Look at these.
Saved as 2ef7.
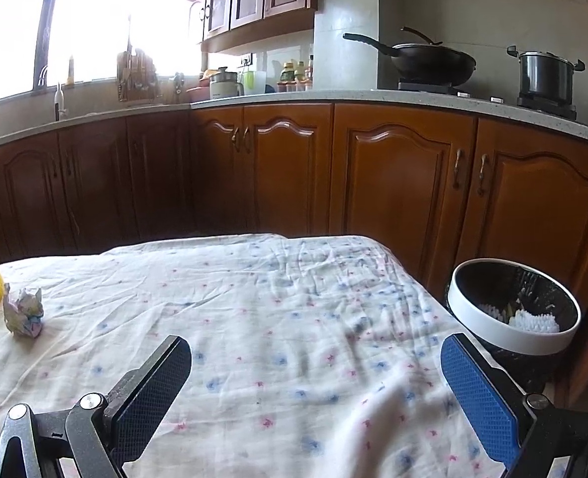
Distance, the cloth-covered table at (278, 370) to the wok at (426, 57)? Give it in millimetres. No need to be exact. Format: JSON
{"value_mm": 989}
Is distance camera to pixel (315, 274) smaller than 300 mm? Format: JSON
{"value": false}
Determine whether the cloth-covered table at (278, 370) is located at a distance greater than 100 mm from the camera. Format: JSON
{"value": true}
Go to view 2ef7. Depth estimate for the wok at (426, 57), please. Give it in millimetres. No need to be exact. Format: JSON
{"value_mm": 797}
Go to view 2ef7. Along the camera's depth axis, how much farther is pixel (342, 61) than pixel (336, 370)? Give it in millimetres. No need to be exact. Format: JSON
{"value_mm": 874}
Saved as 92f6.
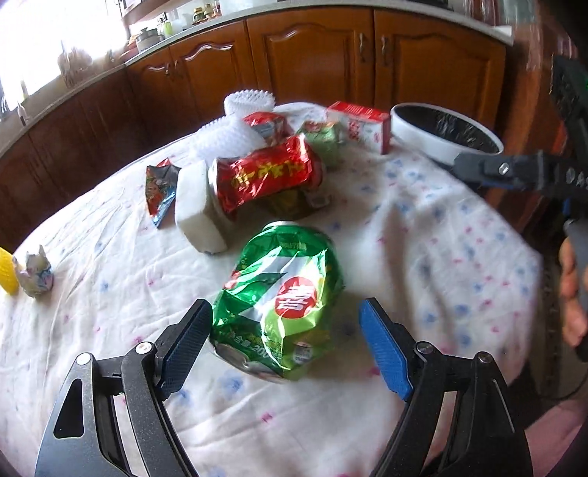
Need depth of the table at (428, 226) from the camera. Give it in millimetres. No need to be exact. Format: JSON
{"value_mm": 183}
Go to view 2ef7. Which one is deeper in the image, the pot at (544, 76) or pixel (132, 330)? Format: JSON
{"value": "pot at (544, 76)"}
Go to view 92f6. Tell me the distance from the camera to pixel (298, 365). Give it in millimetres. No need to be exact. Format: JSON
{"value_mm": 96}
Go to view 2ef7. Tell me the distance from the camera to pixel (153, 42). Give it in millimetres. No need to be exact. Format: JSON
{"value_mm": 1668}
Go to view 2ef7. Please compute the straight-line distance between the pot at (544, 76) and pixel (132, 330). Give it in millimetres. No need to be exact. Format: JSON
{"value_mm": 1144}
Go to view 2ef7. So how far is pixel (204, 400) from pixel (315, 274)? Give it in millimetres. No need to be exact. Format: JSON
{"value_mm": 241}
